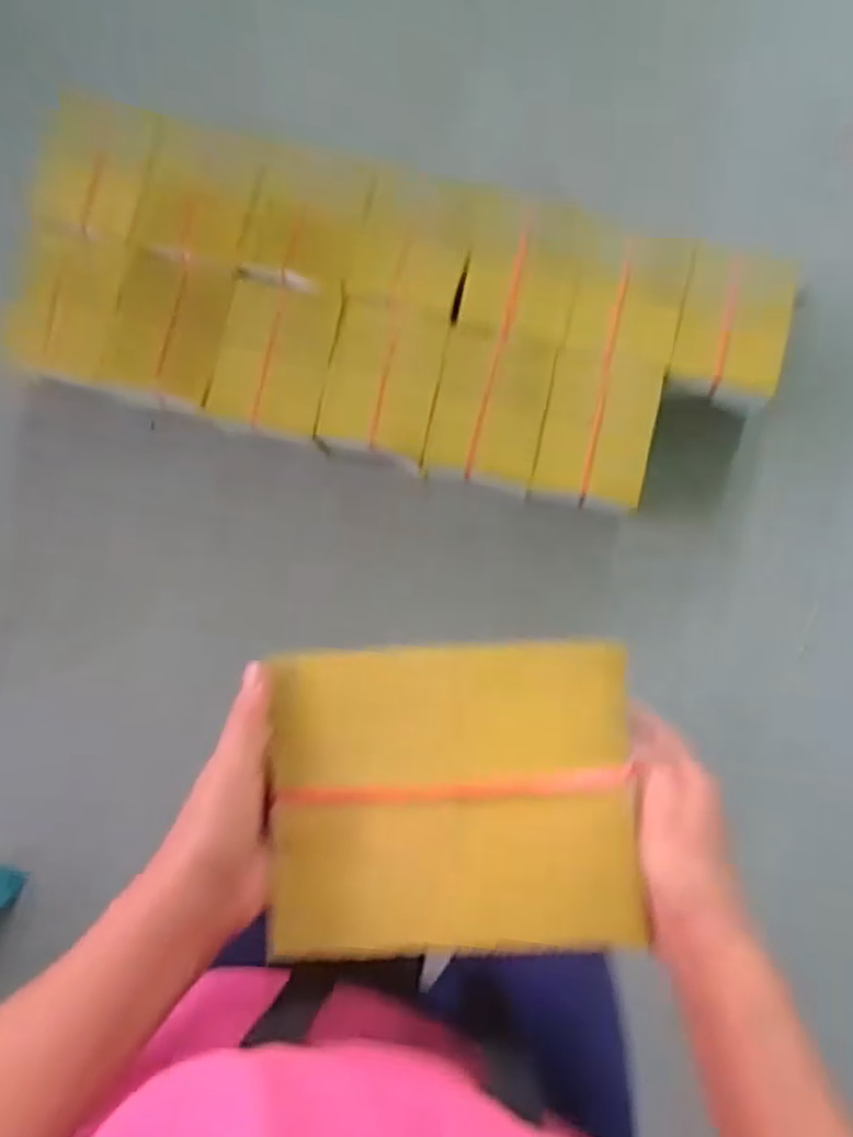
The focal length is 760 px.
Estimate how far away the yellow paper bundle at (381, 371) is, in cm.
110.3
